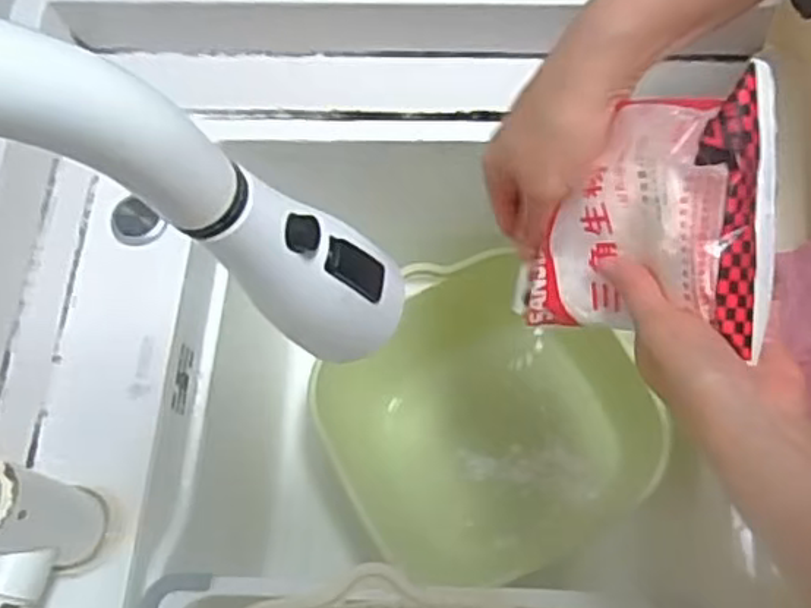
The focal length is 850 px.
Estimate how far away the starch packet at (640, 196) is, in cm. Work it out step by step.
Edge pixels: (752, 59), (750, 364)
True size ≈ 15.0 cm
Apparent size = √((752 − 750)² + (364 − 59)²) = 305 px
Distance from the camera = focal length × true size ÷ apparent size = 850 × 15.0 ÷ 305 = 41.8 cm
